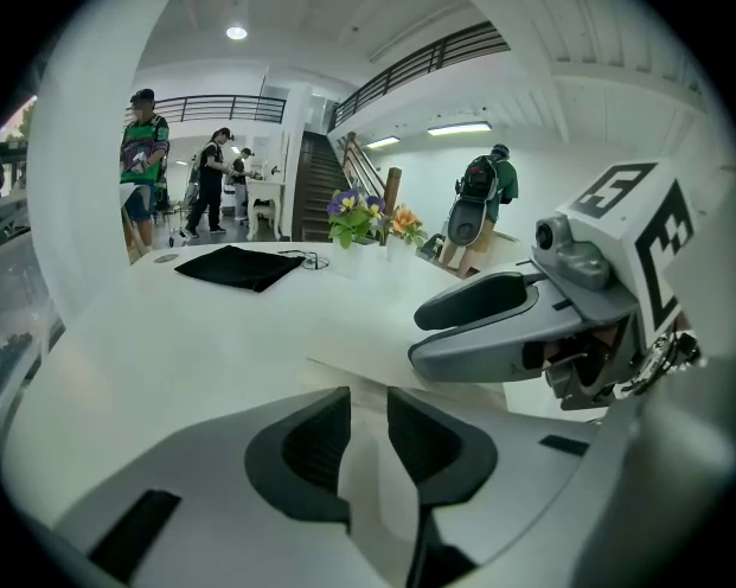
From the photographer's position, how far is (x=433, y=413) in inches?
2.87

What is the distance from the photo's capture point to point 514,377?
0.075 metres

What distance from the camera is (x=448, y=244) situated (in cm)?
237.1

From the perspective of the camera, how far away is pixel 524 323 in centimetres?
7.3

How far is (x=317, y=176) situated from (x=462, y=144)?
9.093 ft

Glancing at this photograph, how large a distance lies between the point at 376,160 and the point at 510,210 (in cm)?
344.4

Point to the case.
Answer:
[241, 268]

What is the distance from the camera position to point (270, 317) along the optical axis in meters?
0.188

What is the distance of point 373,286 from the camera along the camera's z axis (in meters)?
0.316

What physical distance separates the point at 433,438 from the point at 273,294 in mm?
238

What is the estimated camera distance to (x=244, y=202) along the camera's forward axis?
2.853 m

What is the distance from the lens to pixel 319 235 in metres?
2.504

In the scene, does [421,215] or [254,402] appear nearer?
[254,402]

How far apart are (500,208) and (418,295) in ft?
9.701

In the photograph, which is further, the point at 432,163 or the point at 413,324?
the point at 432,163

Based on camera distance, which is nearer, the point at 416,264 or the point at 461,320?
the point at 461,320

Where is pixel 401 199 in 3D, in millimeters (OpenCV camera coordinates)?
(723, -2060, 3629)

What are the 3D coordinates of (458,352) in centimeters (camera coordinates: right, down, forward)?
(4.6, 3.0, 8.4)
